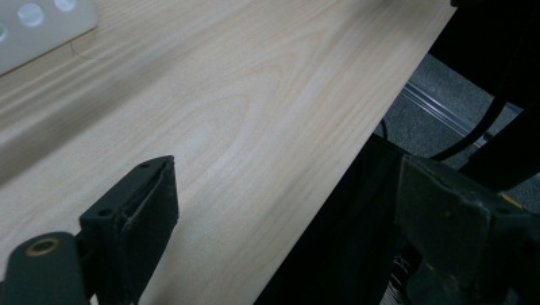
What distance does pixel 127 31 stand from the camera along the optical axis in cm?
15.0

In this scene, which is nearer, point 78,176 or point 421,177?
point 421,177

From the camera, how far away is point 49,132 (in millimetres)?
116

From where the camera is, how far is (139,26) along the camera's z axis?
0.15 meters

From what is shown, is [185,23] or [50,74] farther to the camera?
[185,23]

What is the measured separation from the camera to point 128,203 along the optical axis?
0.214 feet

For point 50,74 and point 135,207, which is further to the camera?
point 50,74

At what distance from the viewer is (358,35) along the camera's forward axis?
0.20 metres

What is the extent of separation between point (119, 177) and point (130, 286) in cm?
6.4

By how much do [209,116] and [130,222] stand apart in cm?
8.3

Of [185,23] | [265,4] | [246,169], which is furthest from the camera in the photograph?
[265,4]

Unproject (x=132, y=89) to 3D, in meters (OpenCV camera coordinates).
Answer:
(-0.064, -0.029, 0.135)

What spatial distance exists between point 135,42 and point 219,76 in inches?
1.81

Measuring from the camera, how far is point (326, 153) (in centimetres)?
14.6

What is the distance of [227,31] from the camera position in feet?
0.55

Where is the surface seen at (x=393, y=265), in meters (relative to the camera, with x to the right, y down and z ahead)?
(0.092, 0.084, 0.219)

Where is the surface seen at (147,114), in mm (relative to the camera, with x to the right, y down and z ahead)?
(-55, -17, 131)

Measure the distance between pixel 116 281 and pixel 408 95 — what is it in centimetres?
124.9

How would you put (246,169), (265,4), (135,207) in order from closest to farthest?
(135,207), (246,169), (265,4)

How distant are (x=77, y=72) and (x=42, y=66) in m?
0.01

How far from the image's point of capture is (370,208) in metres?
0.24

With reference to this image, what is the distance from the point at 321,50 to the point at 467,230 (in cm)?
14.2

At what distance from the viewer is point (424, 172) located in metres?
0.08
